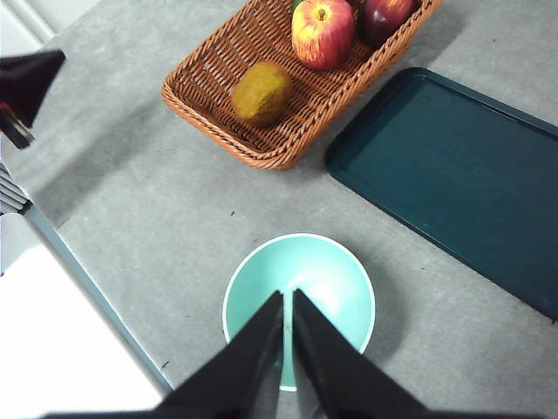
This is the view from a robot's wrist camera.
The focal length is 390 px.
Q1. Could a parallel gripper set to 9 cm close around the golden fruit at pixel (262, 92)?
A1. yes

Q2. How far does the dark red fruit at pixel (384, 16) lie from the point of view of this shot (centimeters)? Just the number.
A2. 41.4

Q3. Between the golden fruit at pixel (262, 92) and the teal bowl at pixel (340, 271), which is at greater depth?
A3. golden fruit

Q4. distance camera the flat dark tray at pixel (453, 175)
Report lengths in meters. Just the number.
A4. 0.378

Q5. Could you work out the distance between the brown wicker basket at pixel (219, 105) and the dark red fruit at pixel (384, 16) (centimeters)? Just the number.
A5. 21.0

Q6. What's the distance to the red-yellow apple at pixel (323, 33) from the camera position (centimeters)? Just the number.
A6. 40.8

